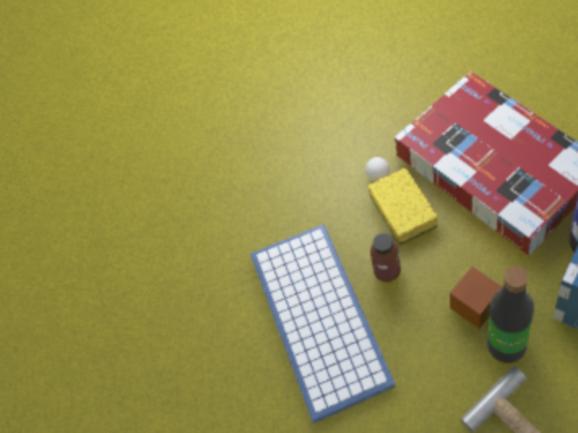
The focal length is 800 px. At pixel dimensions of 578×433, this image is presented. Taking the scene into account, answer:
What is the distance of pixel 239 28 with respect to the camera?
64.10 inches

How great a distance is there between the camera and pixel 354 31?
157.3 centimetres

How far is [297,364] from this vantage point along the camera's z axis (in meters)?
1.226

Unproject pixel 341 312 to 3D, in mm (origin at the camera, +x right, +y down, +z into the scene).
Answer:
(83, 148, 1252)

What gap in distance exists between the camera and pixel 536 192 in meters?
1.252

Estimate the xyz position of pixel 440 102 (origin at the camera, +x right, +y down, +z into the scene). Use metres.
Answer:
(0.265, -0.199, 1.376)

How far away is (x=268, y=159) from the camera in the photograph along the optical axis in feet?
4.748

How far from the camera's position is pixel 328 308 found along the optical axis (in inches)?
49.69

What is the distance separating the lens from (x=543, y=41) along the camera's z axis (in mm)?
1480

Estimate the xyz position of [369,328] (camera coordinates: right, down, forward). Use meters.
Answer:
(0.124, 0.171, 1.233)

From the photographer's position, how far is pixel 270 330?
50.32 inches

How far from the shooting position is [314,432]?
1183 millimetres
